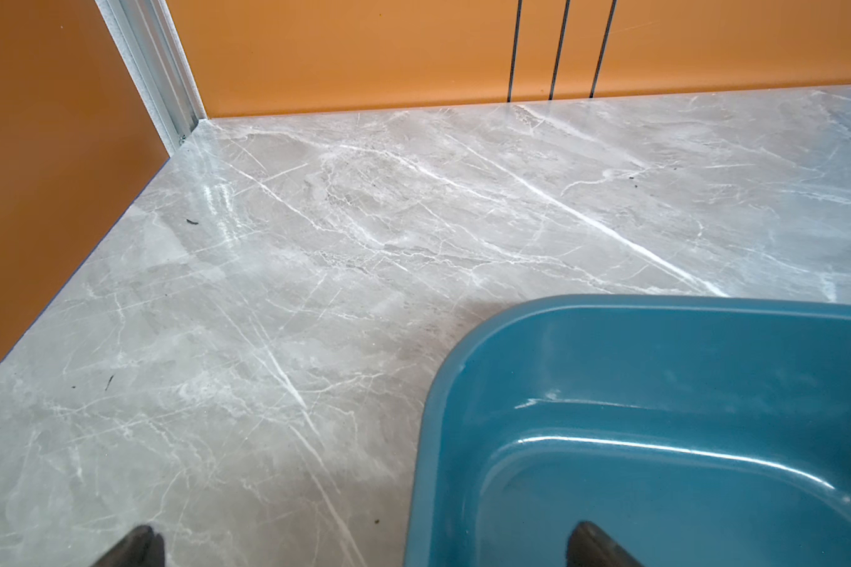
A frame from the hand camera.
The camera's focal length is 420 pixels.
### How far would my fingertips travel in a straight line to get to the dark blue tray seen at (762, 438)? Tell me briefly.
The dark blue tray seen at (762, 438) lies roughly 150 millimeters from the fingertips.

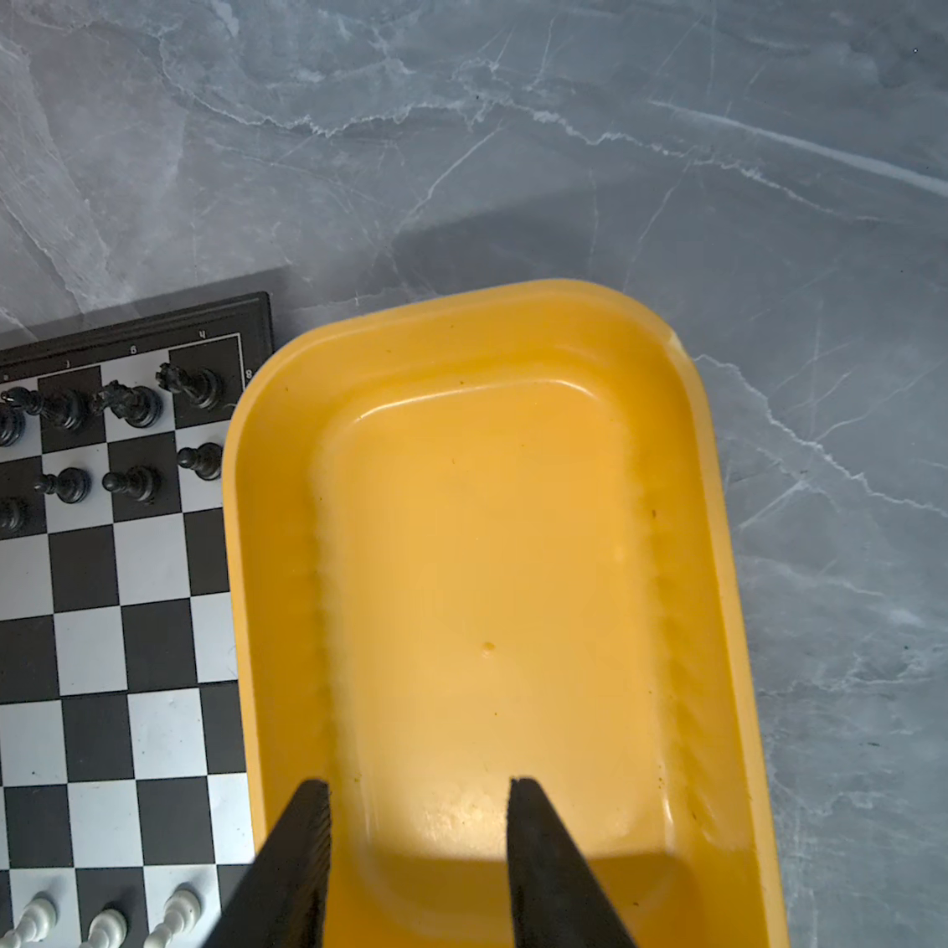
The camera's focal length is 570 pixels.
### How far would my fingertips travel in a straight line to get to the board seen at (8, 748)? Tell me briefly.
The board seen at (8, 748) lies roughly 266 millimeters from the fingertips.

